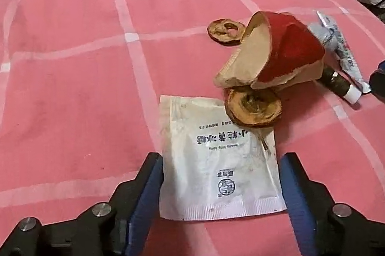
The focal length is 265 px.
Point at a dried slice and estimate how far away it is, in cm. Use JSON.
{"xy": [253, 107], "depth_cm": 12.9}
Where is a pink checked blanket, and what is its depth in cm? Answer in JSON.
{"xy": [55, 77], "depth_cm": 14.7}
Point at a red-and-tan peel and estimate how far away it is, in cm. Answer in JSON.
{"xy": [274, 56], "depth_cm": 12.0}
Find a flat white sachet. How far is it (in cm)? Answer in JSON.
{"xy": [220, 167], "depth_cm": 12.3}
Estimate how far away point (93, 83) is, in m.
0.149
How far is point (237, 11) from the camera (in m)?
0.218
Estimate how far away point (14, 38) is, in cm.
16.1
